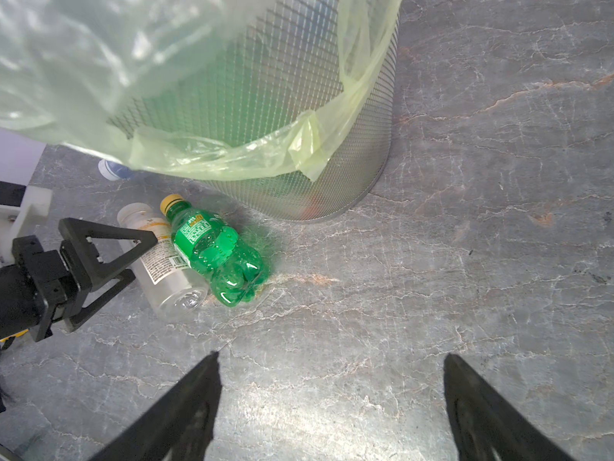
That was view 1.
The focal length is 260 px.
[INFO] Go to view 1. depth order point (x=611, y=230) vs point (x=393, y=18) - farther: point (x=611, y=230)
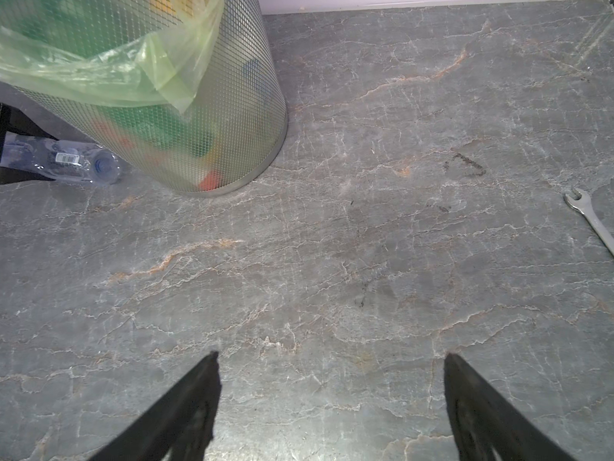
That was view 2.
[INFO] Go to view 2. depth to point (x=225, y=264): 33cm
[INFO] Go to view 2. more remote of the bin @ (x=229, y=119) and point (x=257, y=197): point (x=257, y=197)
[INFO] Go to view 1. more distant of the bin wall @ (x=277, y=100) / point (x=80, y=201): point (x=80, y=201)
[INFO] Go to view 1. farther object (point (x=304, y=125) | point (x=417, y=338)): point (x=417, y=338)
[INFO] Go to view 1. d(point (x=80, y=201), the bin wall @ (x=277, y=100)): 50cm
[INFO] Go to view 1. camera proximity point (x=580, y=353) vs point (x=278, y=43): point (x=278, y=43)
